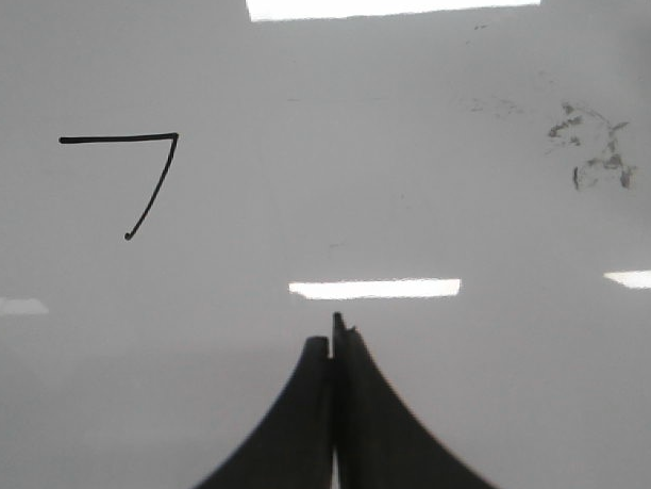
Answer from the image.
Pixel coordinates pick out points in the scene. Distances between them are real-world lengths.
Estimate the distance that separates the point at (x=578, y=93) and the point at (x=336, y=29).
16.4 centimeters
how far apart the point at (x=281, y=469) and the point at (x=477, y=7)
35.5 centimeters
Find the depth of the point at (x=336, y=29).
35.0 centimeters
i need the depth for the point at (x=578, y=93)
34.1 centimeters
Estimate depth: the point at (x=551, y=384).
32.0 centimeters
If you measured from the camera, would the point at (x=245, y=108) or the point at (x=281, y=469) be closer?
the point at (x=281, y=469)
